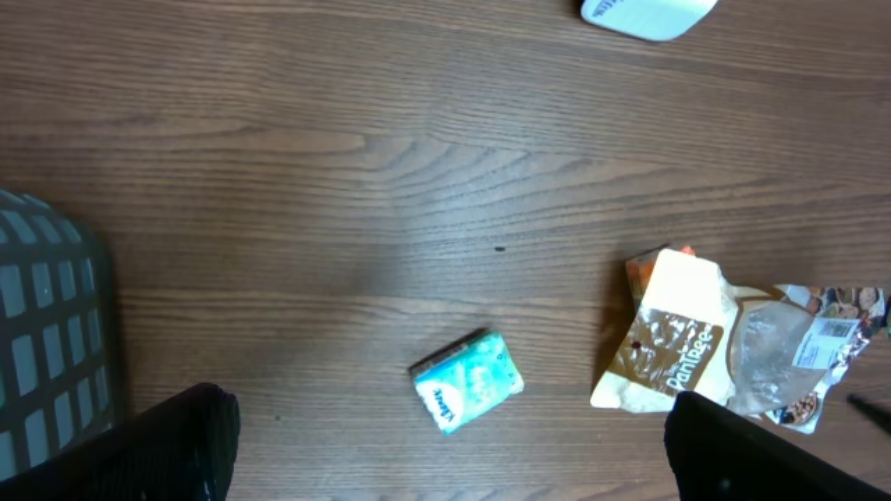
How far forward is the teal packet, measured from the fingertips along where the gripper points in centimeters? Approximately 19.4 centimeters
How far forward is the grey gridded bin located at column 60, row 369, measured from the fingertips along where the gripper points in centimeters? Approximately 11.0 centimeters
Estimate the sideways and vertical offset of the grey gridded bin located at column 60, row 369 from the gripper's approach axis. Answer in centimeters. Left by 20.1 centimeters and down by 8.5 centimeters
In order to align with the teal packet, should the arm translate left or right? Right
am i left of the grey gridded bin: Nope
